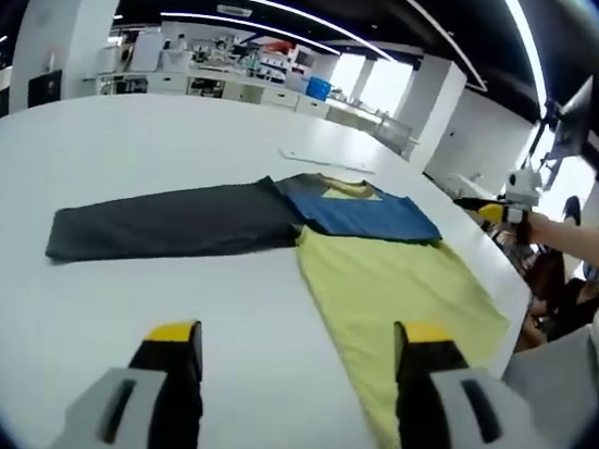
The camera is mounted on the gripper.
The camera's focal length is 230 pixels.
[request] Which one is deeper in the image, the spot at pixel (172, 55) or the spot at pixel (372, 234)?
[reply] The spot at pixel (172, 55)
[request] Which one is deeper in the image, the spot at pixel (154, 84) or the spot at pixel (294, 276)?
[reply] The spot at pixel (154, 84)
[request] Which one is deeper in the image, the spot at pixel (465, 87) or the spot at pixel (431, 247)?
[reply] The spot at pixel (465, 87)
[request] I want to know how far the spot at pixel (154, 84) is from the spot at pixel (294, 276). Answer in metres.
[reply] 2.33 metres
